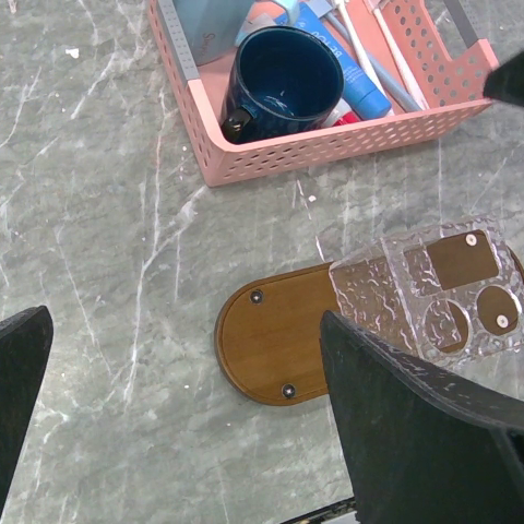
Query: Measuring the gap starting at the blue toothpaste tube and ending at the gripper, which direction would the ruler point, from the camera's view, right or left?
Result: Left
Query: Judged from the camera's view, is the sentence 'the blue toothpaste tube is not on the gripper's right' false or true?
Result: False
